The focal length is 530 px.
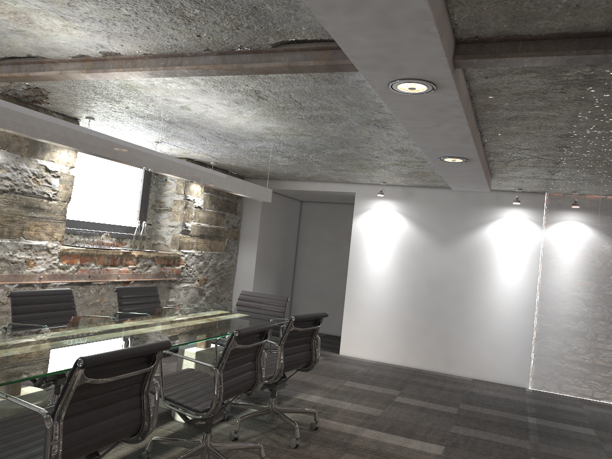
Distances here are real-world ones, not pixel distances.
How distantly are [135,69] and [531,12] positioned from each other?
6.03ft

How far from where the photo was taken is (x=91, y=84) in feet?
10.9

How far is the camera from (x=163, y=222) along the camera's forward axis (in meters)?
6.04

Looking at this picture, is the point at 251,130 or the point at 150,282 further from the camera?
the point at 150,282

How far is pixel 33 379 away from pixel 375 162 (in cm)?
332

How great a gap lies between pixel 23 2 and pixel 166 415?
2.73m

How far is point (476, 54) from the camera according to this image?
6.73 ft

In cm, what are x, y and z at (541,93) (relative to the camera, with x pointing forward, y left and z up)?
(263, -117, 67)

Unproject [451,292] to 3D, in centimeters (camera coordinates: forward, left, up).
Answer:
(614, -169, -73)

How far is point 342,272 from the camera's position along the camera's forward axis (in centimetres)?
807

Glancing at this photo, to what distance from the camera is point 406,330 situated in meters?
6.30

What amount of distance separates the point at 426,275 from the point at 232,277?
256 cm

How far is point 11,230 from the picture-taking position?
13.0 ft

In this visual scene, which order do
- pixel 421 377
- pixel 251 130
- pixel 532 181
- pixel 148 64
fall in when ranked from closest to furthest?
1. pixel 148 64
2. pixel 251 130
3. pixel 532 181
4. pixel 421 377

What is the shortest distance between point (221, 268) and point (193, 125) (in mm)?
2896

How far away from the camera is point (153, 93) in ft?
11.1

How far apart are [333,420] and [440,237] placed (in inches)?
116

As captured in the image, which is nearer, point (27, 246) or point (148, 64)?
point (148, 64)

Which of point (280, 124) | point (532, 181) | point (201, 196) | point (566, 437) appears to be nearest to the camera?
point (566, 437)

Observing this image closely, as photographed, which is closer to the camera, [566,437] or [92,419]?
[92,419]

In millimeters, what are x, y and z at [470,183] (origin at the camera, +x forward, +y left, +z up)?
(4817, -1497, 421)

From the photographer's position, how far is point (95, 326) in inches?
117

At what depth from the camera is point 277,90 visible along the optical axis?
3034mm
